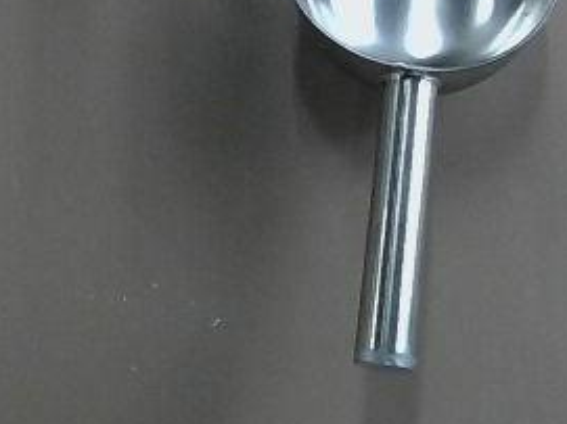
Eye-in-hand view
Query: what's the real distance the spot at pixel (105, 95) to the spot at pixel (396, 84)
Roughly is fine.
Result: About 113 mm
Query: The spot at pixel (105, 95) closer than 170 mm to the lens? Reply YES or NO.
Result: NO
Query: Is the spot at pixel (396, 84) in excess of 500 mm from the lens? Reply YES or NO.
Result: NO
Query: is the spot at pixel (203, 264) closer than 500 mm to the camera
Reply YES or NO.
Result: YES
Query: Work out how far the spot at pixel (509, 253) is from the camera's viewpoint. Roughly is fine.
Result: About 345 mm
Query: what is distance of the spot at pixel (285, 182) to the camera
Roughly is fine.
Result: About 351 mm
